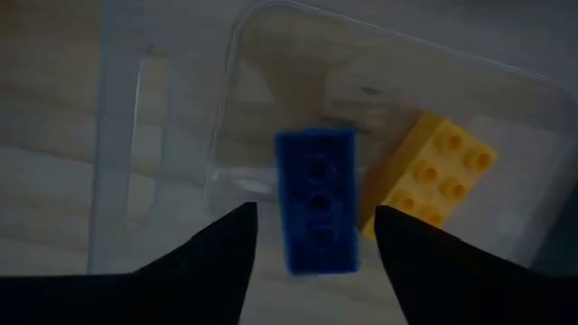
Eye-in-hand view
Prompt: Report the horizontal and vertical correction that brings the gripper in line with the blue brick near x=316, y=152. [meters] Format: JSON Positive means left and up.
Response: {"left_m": 0.000, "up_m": 0.016}

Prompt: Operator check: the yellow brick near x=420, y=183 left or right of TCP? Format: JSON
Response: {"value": "right"}

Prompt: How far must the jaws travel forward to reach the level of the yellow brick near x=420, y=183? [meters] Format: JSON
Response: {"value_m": 0.024}

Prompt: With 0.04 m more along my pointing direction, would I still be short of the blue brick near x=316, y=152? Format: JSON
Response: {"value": false}

